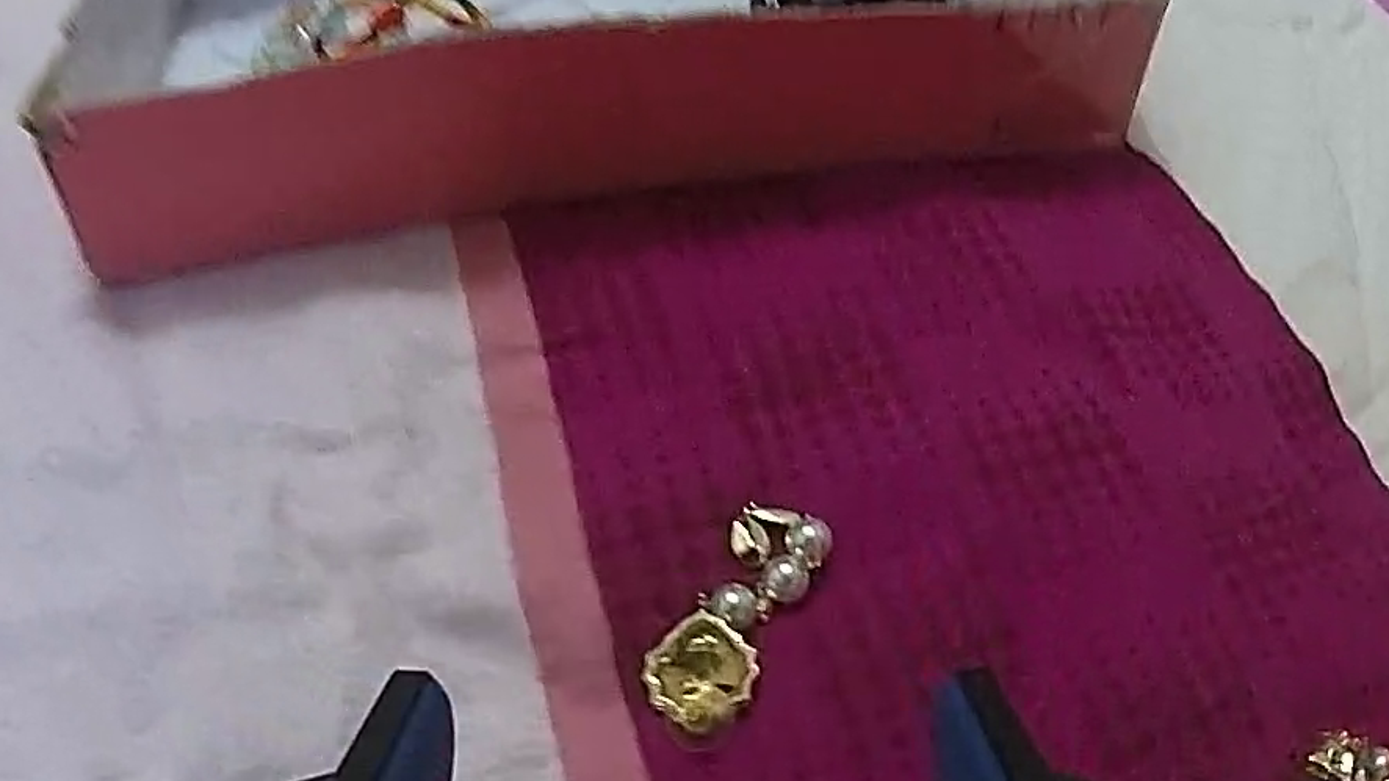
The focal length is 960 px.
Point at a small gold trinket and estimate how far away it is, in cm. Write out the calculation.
Location: (702, 670)
Endpoints: (662, 713), (742, 634)
Apparent span = √((742 − 662)² + (713 − 634)²) = 112 px
True span ≈ 1.8 cm
Depth = focal length × true span ÷ apparent span = 960 × 1.8 ÷ 112 = 15.4 cm
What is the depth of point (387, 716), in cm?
10.4
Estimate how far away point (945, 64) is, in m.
0.198
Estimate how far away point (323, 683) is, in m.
0.140
